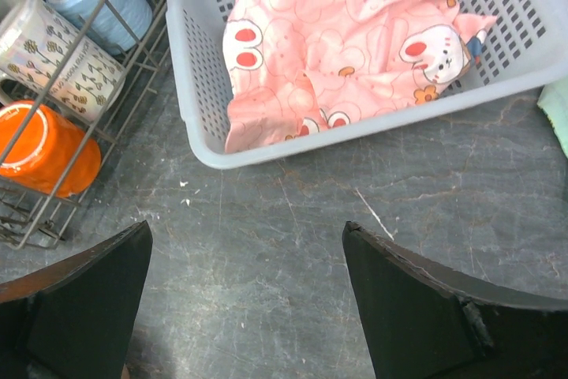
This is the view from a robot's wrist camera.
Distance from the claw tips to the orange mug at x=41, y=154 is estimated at 28.2 cm.
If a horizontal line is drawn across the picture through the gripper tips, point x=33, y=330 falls below it.
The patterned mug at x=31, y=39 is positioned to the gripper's left.
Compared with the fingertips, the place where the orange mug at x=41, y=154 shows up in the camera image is higher.
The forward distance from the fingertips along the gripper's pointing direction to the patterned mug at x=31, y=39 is 24.9 cm.
